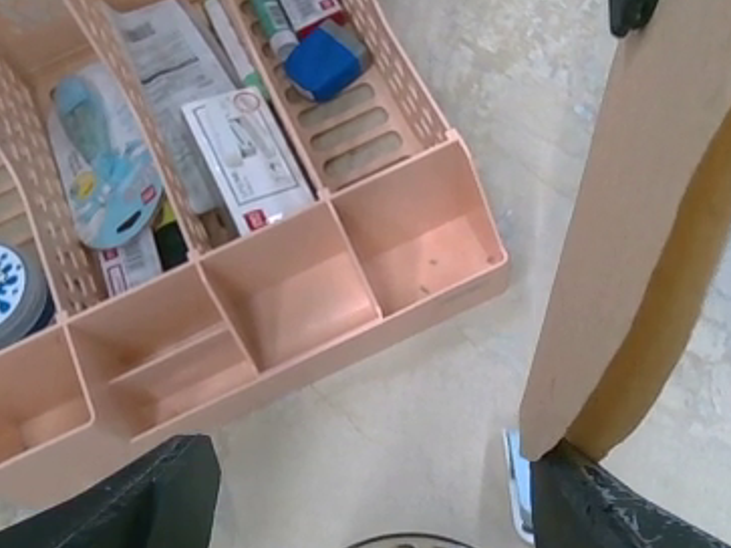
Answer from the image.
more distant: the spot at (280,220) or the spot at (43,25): the spot at (43,25)
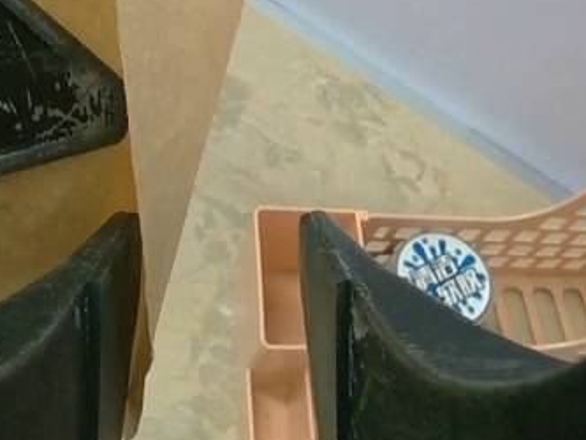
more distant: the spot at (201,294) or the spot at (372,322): the spot at (201,294)
